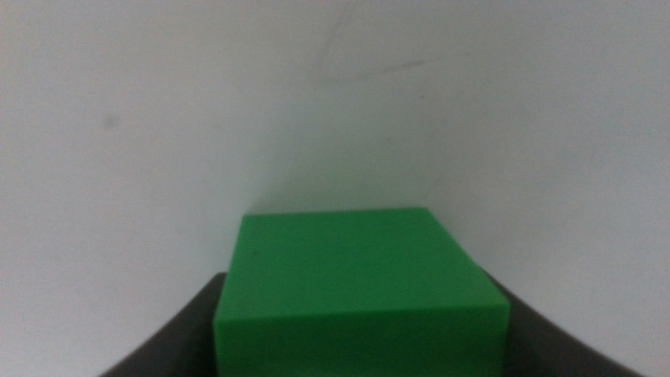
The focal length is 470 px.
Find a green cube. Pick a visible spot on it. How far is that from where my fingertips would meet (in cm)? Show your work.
Where the fingertips would meet: at (355, 304), depth ≈ 11.9 cm
Green cube: at (359, 297), depth ≈ 9.1 cm
Forward = object depth - fingertip depth = 9.1 - 11.9 = -2.8 cm
Right of the fingertips ≈ 0.0 cm
Down from the fingertips ≈ -0.8 cm
Total distance = sqrt(forward^2 + right^2 + down^2) = sqrt((-2.8)^2 + 0.0^2 + (-0.8)^2) = 2.9 cm
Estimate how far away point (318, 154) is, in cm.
12.8
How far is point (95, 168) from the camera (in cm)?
12.1
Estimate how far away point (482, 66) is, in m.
0.128
